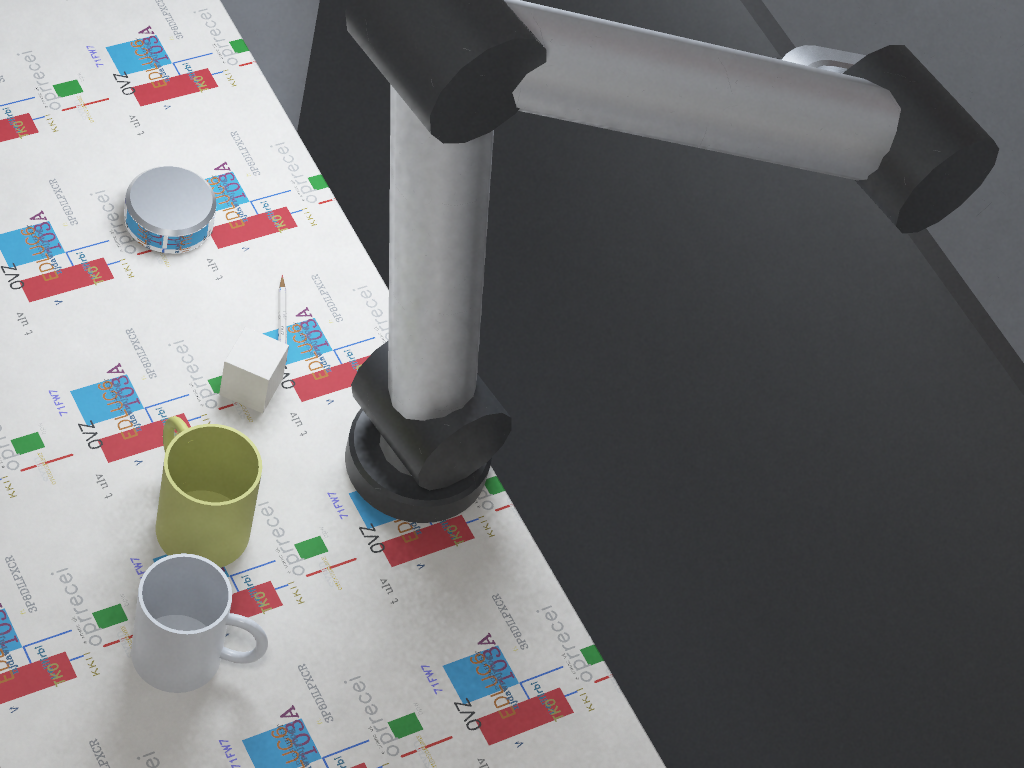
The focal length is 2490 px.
The scene depth at the block @ (253,370) is 2.22 meters.
Seen from the camera, the can @ (169,209) lies at a depth of 2.33 meters.
Relative to the camera, the point at (863,727) is deeper than the mug @ (186,607) by 0.38 meters.
The actual distance between the mug @ (186,607) and the block @ (253,370) is close to 0.23 meters.
The pencil @ (282,312) lies at roughly 2.32 meters from the camera.
The range from the camera to the point at (420,342) is 2.02 meters.
The straight-line distance between the pencil @ (282,312) and the can @ (169,209) is 0.14 meters.
